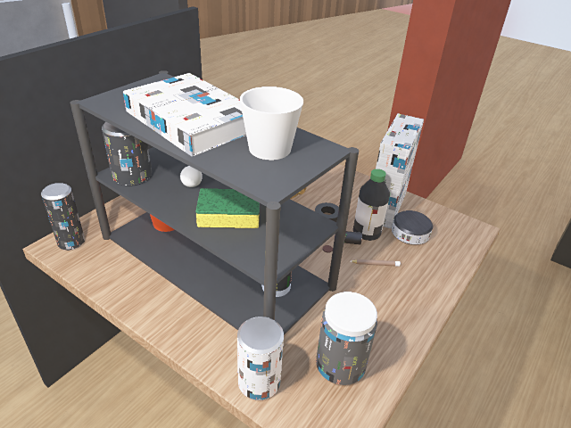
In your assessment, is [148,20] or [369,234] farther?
[148,20]

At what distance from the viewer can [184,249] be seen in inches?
38.51

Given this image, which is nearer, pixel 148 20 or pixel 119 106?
pixel 119 106

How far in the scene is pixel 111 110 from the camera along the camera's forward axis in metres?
0.80

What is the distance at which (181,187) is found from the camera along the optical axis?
0.89 metres

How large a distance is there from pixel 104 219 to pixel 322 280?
455 millimetres

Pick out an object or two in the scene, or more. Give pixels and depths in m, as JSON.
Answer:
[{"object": "bottle", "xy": [372, 206], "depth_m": 0.984}, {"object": "can", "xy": [63, 216], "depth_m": 0.915}]

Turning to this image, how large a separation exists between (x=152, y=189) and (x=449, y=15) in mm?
1195

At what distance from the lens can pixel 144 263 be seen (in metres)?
0.95

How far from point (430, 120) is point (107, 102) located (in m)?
1.34

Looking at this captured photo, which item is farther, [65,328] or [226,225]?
[65,328]

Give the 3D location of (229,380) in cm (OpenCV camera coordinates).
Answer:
(-8.8, 26.2, 75.4)

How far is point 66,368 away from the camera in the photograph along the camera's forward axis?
4.832 feet

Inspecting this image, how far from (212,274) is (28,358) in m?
0.96

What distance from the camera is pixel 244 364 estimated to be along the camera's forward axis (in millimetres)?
681

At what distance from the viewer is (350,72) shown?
141.06 inches

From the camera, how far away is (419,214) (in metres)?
1.06

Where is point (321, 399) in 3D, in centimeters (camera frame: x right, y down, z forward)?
(5.6, 28.4, 73.6)
